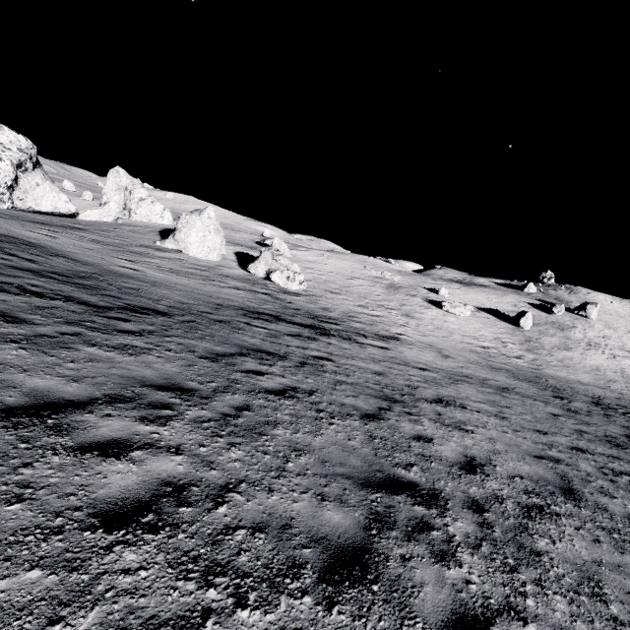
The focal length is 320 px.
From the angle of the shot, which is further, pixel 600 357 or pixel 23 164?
pixel 600 357

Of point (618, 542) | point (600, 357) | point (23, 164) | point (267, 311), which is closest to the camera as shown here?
point (618, 542)

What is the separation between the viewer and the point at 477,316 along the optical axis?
127 ft

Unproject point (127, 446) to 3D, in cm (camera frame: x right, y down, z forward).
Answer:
(-229, 160, 385)

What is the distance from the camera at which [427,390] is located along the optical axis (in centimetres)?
1102

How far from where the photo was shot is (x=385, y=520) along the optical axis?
13.0ft

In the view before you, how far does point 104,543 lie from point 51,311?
7.02m

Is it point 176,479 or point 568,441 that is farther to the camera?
point 568,441

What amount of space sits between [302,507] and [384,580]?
1105 mm

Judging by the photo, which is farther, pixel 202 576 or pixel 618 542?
pixel 618 542

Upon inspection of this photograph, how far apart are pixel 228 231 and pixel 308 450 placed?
51.3 m

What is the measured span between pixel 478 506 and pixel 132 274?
1653 centimetres

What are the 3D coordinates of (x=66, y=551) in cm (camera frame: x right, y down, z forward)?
(-196, 187, 248)

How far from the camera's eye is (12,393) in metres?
4.14

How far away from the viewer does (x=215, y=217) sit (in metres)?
28.8

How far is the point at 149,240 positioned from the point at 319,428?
1217 inches

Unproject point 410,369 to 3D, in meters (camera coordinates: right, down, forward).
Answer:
(4.13, 2.35, 13.55)

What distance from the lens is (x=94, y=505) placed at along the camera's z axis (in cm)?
295

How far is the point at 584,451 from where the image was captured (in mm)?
9320

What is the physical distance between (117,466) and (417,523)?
12.2 ft

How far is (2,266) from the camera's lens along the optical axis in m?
10.2

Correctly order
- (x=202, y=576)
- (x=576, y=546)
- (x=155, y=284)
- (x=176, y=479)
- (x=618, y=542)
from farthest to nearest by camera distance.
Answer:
(x=155, y=284), (x=618, y=542), (x=576, y=546), (x=176, y=479), (x=202, y=576)

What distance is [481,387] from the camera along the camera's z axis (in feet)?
46.6
